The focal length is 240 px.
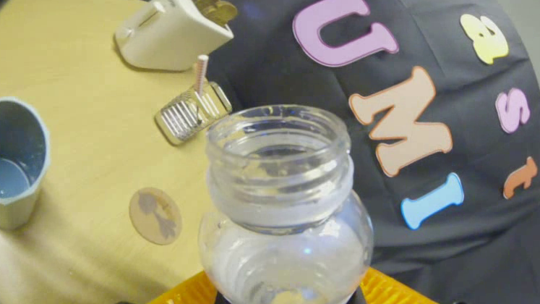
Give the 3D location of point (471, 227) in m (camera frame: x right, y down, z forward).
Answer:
(0.829, 0.346, 0.668)

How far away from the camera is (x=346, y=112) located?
29.17 inches

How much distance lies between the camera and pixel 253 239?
73 millimetres

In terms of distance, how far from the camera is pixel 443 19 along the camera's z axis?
54.9 centimetres

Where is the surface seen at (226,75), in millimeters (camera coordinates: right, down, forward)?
(-160, -314, 806)

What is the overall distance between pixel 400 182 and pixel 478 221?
0.458 m

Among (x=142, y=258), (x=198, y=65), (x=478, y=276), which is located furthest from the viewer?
(x=478, y=276)

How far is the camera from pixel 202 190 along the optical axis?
398 mm

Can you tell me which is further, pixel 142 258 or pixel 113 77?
pixel 113 77

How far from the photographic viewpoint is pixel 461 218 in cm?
69.2

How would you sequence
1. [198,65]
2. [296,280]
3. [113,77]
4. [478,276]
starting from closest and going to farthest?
[296,280]
[198,65]
[113,77]
[478,276]

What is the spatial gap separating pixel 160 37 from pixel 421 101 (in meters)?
0.762

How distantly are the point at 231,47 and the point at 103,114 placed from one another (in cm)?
62.1

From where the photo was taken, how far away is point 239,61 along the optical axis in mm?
783

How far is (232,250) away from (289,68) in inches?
30.36

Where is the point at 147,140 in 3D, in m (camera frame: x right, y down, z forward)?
(-0.197, -0.025, 0.343)

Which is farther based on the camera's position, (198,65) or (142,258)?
(198,65)

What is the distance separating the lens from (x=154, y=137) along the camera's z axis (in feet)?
1.182

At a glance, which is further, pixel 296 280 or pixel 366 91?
pixel 366 91

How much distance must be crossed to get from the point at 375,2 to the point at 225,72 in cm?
61.5

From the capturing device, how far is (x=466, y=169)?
663mm

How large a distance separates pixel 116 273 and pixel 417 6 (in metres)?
1.085

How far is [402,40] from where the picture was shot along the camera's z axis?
0.625 meters
